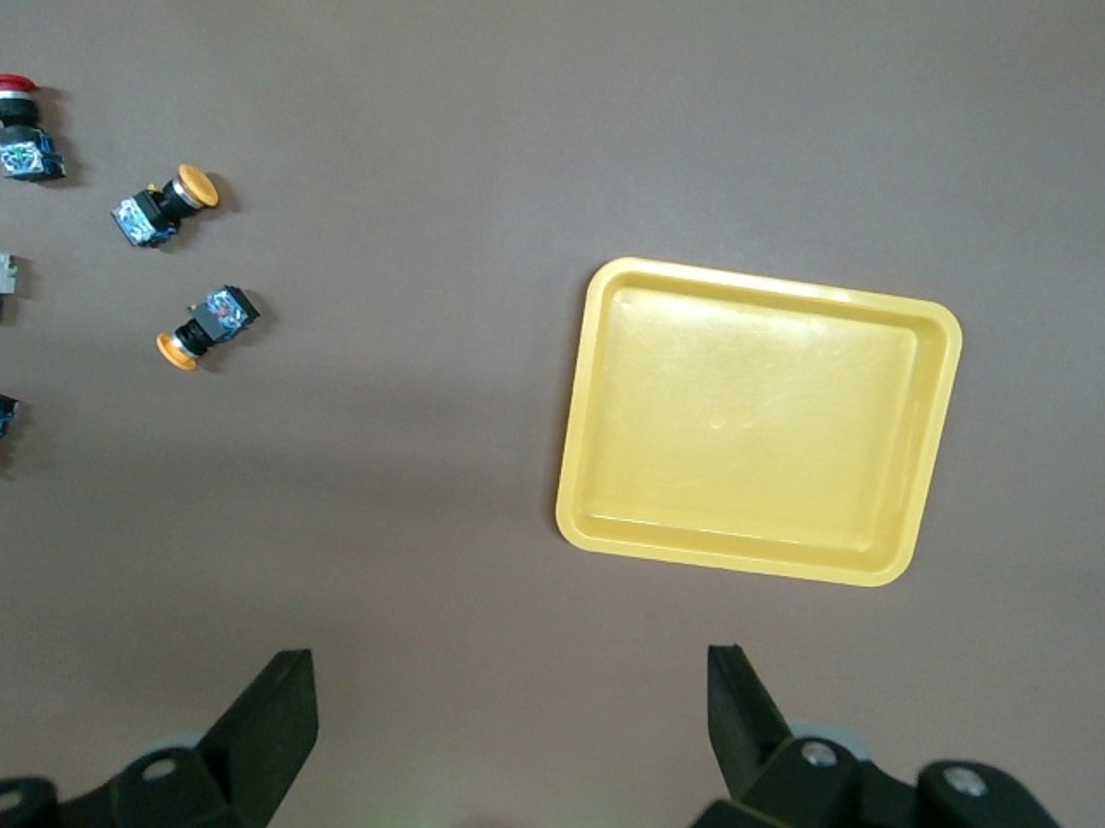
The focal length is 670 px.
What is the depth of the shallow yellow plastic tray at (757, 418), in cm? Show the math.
Actual size ≈ 33.3 cm
Opposite edges: (571, 398), (936, 450)
Size in pixels = √((936 − 571)² + (450 − 398)²) = 369 px
Distance from the camera = focal length × actual size ÷ size in pixels = 670 × 33.3 ÷ 369 = 60.5 cm
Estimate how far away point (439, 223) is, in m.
0.59
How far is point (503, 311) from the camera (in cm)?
60.0
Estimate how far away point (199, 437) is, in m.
0.62
